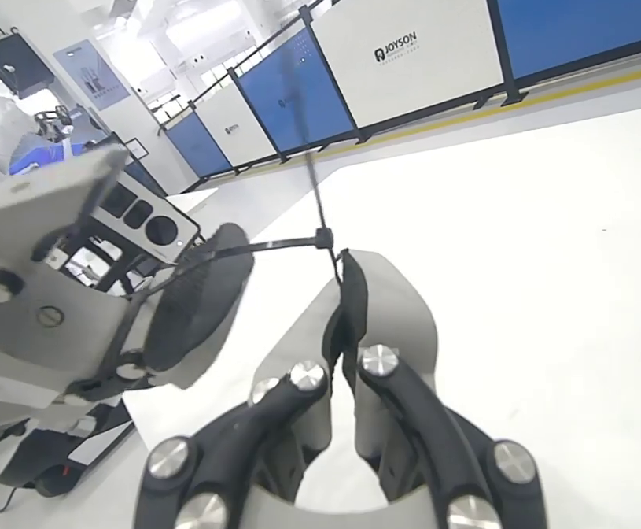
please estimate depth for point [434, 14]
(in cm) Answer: 222.1 cm.
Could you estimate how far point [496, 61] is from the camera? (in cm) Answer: 214.4 cm.
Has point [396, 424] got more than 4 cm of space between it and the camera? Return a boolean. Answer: True
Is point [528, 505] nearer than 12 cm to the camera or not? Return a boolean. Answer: True
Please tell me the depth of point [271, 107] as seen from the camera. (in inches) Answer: 143.6 in.
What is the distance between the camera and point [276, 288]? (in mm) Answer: 479 mm.
